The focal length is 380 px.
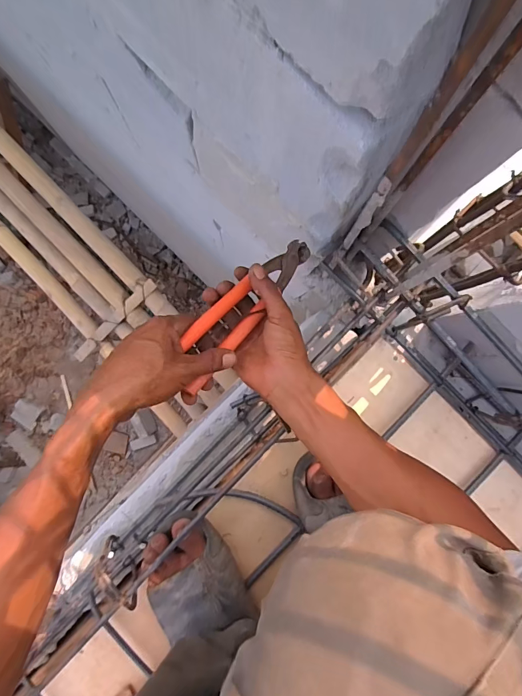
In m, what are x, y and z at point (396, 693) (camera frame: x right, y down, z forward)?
(0.040, 0.102, 0.112)

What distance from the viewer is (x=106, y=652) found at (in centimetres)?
52.7

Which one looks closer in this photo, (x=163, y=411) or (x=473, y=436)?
(x=473, y=436)

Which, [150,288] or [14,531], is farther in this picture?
[150,288]

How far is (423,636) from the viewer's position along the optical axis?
121mm

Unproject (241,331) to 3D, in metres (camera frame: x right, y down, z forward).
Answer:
(-0.021, -0.018, 0.414)

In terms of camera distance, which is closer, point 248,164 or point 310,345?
point 248,164

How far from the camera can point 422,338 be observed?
0.59m

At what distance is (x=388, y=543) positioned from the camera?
15.3cm

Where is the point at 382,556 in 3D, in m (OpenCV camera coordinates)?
(0.047, 0.081, 0.147)

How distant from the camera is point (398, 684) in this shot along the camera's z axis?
4.46 inches

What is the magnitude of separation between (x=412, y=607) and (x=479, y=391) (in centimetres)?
53.7

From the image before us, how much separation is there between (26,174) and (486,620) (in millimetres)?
1464

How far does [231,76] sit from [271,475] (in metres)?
0.47

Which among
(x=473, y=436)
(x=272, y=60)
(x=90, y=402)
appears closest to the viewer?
(x=272, y=60)

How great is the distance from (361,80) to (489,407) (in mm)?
533

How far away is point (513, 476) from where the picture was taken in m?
0.56

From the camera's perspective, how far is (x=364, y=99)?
22.9 centimetres

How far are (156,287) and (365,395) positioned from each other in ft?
2.76

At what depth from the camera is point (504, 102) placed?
24.7cm

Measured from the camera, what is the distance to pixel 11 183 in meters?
1.22

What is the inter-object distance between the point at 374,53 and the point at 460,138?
0.13m

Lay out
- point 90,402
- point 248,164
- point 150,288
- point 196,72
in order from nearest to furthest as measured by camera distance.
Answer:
point 90,402 → point 196,72 → point 248,164 → point 150,288
